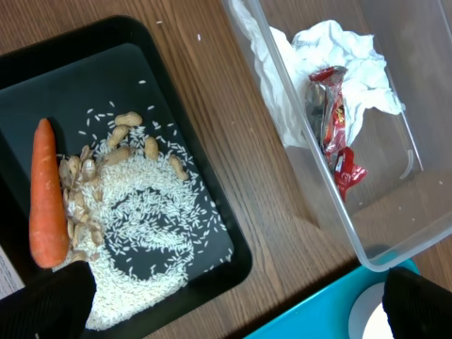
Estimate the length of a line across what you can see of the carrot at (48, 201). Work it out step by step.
Real size ≈ 13.1 cm
Opposite edges: (48, 123), (48, 267)
Size in the image = 267 - 123 = 144 px
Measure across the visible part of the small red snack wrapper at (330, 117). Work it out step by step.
Real size ≈ 12.6 cm
Opposite edges: (321, 70), (346, 190)
Size in the image = √((346 - 321)² + (190 - 70)²) = 123 px
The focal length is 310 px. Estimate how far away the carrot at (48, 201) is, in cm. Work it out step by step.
Distance from the camera = focal length · real size / size in the image = 310 · 13.1 / 144 = 28.2 cm
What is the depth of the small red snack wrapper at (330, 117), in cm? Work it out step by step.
Distance from the camera = focal length · real size / size in the image = 310 · 12.6 / 123 = 31.8 cm
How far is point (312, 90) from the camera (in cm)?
30.6
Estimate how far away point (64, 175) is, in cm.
28.5
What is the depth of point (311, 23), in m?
0.346
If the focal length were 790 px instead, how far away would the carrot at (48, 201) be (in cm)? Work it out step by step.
Distance from the camera = focal length · real size / size in the image = 790 · 13.1 / 144 = 71.9 cm
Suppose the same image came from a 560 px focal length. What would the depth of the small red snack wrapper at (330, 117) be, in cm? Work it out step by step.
Distance from the camera = focal length · real size / size in the image = 560 · 12.6 / 123 = 57.4 cm
